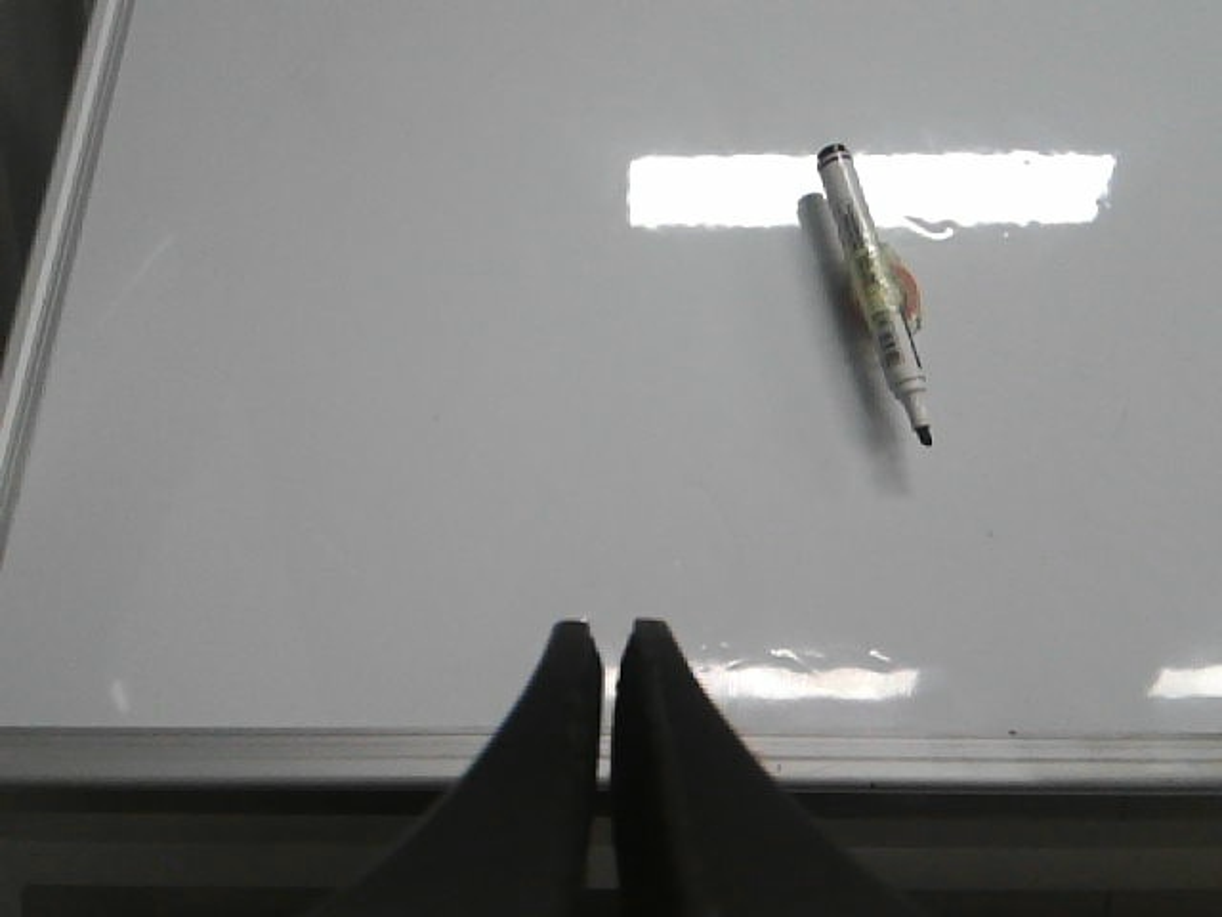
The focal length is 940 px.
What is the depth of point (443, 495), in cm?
37.0
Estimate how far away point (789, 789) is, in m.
0.342
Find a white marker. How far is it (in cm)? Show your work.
Position in the image: (875, 287)
Opposite edges: (824, 150), (929, 426)
Size in pixels = √((929 − 824)² + (426 − 150)²) = 295 px
Real size ≈ 12.9 cm
Depth = focal length × real size ÷ size in pixels = 940 × 12.9 ÷ 295 = 41.1 cm
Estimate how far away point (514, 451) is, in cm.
37.8
